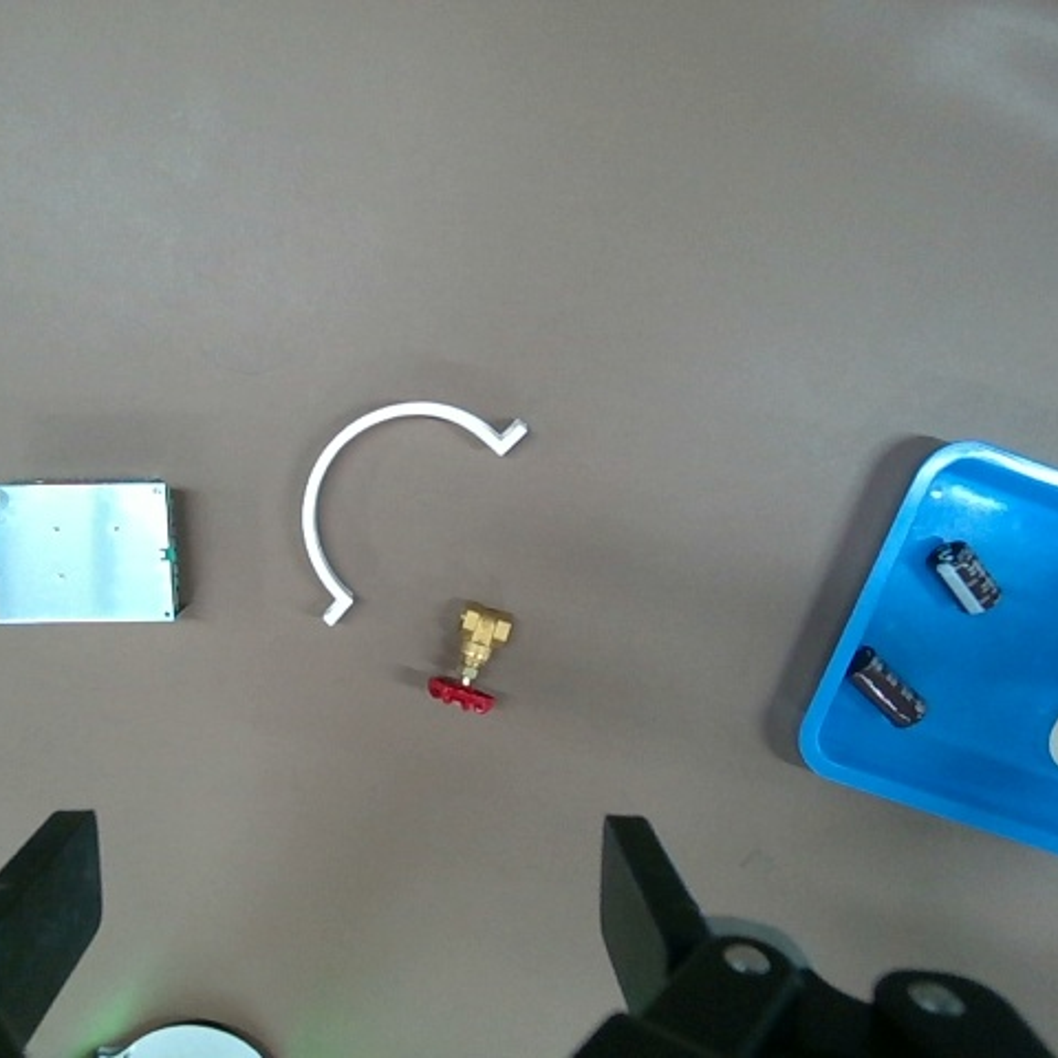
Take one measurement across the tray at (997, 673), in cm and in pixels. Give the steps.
Physical size: about 26.4 cm
Edges: (945, 814), (1056, 470)
Size in the image = sqrt((1056 - 945)^2 + (814 - 470)^2) = 361 px
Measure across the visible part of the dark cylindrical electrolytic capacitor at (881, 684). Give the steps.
Physical size: about 6.9 cm
Edges: (853, 656), (918, 722)
Size in the image = sqrt((918 - 853)^2 + (722 - 656)^2) = 93 px
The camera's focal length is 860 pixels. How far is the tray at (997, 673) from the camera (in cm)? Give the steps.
Depth = focal length * physical size / size in the image = 860 * 26.4 / 361 = 62.9 cm
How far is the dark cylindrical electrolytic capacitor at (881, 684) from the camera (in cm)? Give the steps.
Depth = focal length * physical size / size in the image = 860 * 6.9 / 93 = 63.8 cm
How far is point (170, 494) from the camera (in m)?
0.62
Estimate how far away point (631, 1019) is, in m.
0.09
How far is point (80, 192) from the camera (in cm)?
58.3
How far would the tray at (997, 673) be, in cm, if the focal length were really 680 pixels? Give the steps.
Depth = focal length * physical size / size in the image = 680 * 26.4 / 361 = 49.7 cm
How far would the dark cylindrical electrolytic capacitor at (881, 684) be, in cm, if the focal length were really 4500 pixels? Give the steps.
Depth = focal length * physical size / size in the image = 4500 * 6.9 / 93 = 333.9 cm
